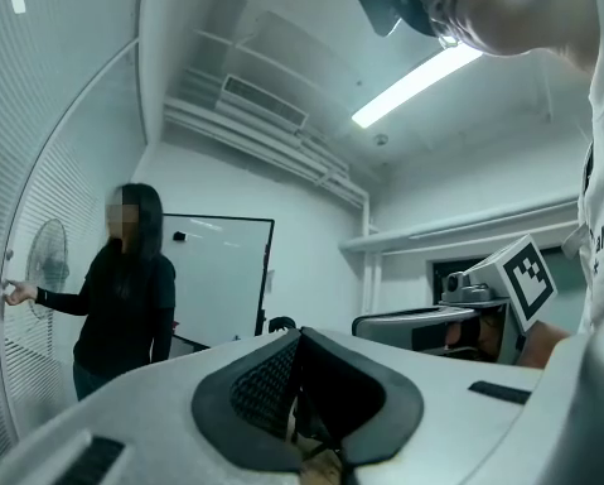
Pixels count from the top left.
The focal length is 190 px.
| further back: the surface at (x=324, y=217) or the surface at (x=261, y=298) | The surface at (x=324, y=217). |
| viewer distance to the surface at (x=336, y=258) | 8.9 feet. |
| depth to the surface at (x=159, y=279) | 1.7 feet. |
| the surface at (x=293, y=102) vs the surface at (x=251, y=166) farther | The surface at (x=251, y=166). |
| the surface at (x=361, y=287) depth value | 9.4 feet. |
